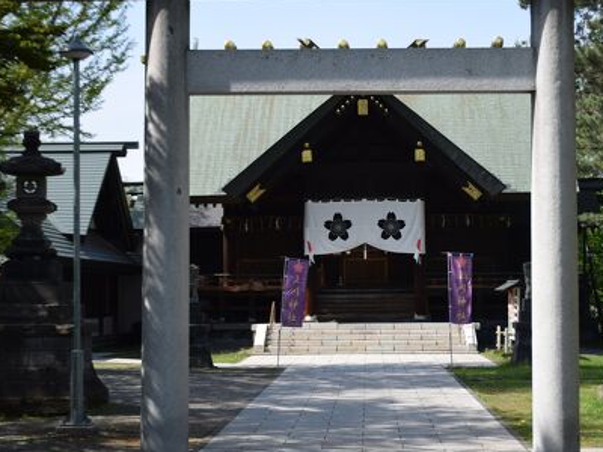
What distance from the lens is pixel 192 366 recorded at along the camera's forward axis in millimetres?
23514

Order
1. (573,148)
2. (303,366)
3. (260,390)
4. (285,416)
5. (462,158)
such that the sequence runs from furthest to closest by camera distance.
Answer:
(462,158) > (303,366) > (260,390) > (285,416) > (573,148)

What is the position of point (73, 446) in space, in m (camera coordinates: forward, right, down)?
(12.05, -2.49, 2.41)

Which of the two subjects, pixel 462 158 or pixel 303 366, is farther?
pixel 462 158

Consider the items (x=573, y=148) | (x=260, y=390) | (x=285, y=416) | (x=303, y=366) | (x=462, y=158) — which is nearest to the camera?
(x=573, y=148)

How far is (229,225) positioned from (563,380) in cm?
2462

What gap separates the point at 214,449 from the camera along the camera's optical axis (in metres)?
11.6

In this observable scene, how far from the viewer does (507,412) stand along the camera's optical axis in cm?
1468

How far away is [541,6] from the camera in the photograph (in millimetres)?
8229

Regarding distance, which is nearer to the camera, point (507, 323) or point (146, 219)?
point (146, 219)

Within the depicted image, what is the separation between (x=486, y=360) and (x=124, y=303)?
1440 centimetres

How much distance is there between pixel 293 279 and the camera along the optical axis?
987 inches

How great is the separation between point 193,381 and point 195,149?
1570 centimetres

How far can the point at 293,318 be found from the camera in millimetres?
25276

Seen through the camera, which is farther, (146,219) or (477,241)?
(477,241)

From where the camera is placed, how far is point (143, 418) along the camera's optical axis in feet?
27.4

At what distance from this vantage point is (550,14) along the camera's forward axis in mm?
8187

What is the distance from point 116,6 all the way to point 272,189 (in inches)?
401

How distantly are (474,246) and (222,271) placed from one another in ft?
25.2

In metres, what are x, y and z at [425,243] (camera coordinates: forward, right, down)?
(31.43, 3.61, 0.50)

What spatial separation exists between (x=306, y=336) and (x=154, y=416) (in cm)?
2090

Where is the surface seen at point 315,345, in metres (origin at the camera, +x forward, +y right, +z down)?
(28.65, 0.38, 3.15)

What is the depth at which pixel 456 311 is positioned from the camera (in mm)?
25008
